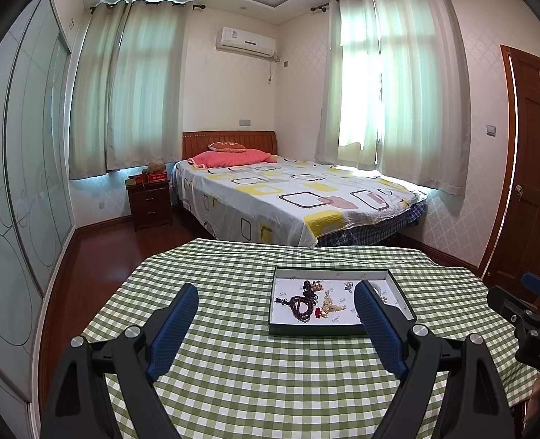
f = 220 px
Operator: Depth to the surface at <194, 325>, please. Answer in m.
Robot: 0.42 meters
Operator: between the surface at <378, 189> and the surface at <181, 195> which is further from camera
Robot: the surface at <181, 195>
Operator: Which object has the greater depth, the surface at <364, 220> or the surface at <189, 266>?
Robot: the surface at <364, 220>
